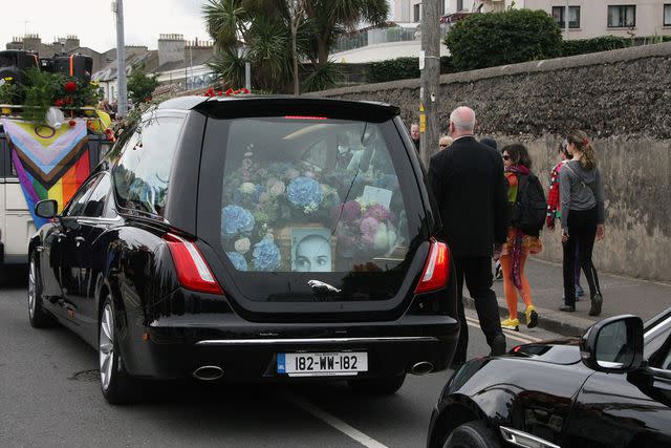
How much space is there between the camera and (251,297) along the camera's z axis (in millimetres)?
6102

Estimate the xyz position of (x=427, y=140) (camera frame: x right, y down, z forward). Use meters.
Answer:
(1.27, -1.16, 15.46)

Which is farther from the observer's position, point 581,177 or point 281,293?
point 581,177

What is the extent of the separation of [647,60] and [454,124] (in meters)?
6.05

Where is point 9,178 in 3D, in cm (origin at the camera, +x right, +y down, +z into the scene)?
(-392, -54, 1345)

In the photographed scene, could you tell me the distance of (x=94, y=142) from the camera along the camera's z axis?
14109mm

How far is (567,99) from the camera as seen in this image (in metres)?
15.1

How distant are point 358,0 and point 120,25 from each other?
13340 millimetres

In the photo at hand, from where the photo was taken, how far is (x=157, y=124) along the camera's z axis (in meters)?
7.01

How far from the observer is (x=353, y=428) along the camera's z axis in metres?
6.56

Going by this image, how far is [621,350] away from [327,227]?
3.26m

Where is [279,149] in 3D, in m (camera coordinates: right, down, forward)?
(-0.33, -0.43, 6.50)

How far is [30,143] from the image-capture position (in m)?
13.7

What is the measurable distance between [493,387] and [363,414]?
3050 mm

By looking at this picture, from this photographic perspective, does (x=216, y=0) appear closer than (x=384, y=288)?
No

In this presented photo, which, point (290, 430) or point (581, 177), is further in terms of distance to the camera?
point (581, 177)

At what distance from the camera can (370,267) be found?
638cm

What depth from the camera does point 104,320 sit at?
7188 millimetres

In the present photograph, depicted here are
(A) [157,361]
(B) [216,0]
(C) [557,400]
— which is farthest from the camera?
(B) [216,0]

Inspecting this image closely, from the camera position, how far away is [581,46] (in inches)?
1849

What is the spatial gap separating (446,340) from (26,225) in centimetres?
833

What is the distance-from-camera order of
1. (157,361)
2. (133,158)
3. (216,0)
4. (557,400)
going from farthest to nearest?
1. (216,0)
2. (133,158)
3. (157,361)
4. (557,400)

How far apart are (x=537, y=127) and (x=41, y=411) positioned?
1053 centimetres
